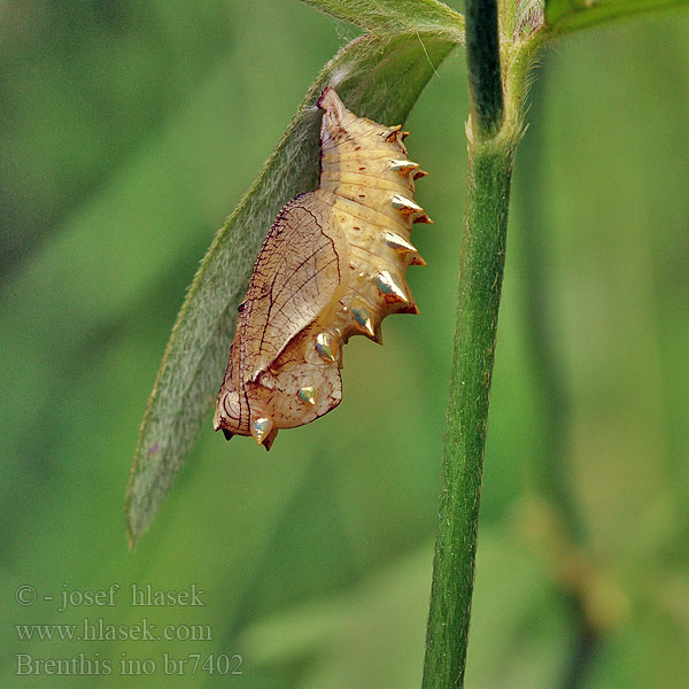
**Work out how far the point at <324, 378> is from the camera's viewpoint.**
about 5.9 cm

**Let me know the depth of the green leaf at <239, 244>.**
about 5.4 cm

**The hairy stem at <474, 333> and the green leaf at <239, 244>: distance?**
about 1.4 cm

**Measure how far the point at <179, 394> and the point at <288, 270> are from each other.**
about 0.9 cm

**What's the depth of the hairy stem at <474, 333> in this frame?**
about 4.5 cm

